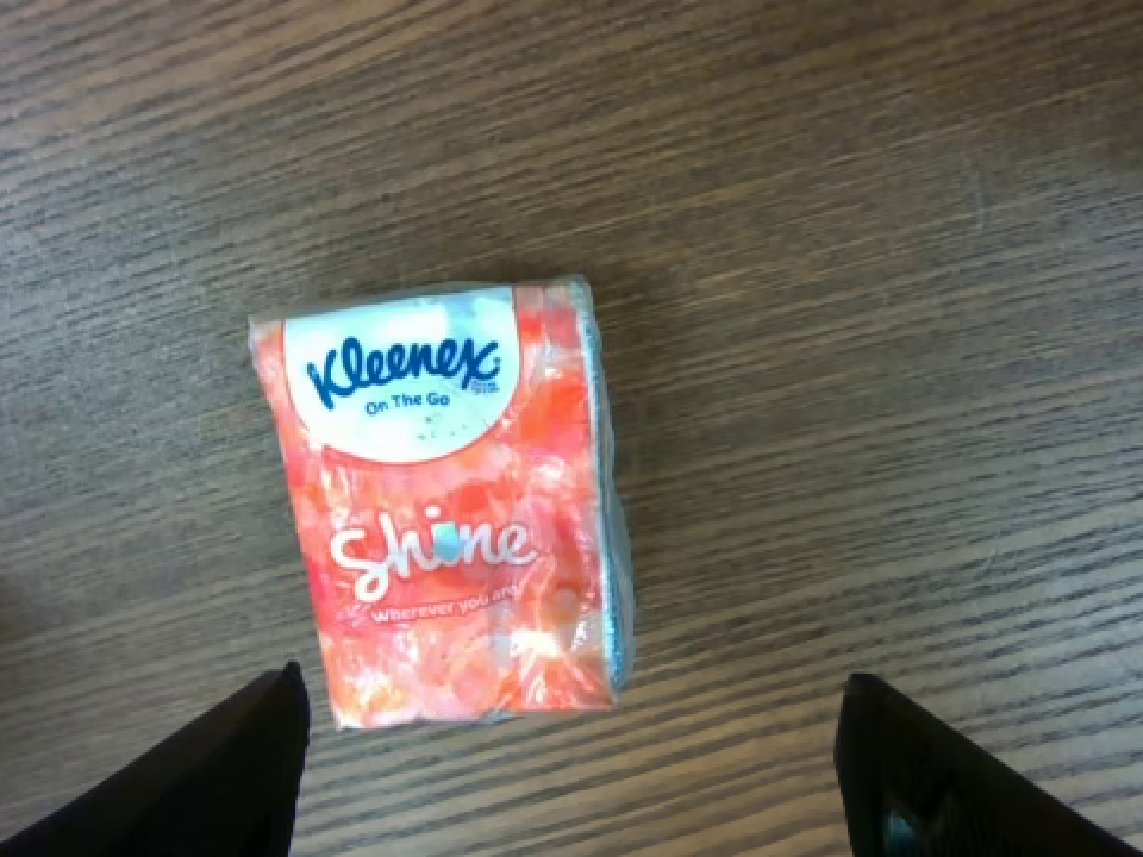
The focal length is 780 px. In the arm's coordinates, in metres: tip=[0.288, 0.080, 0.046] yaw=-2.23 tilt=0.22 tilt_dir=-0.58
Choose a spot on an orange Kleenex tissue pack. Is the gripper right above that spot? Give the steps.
Orange Kleenex tissue pack: pixel (451, 498)
Spot straight below the gripper: (574, 594)
Offset right in the picture ≈ -0.020 m
Offset up in the picture ≈ 0.016 m
Picture right, in the arm's axes = (cos(yaw), sin(yaw)) = (cos(-2.23), sin(-2.23)) = (-0.612, -0.790)
Picture up, in the arm's axes = (-sin(yaw), cos(yaw)) = (0.790, -0.612)
Move = offset right × picture right + offset up × picture up = -0.020 × (-0.612, -0.790) + 0.016 × (0.790, -0.612) = (0.025, 0.006) m
New position = tip + move = (0.288, 0.080) + (0.025, 0.006) = (0.313, 0.086) m
Distance to move = √(0.025² + 0.006²) = 0.026 m
Lined up (within 0.02 m)? 0.026 ≥ 0.02, so no
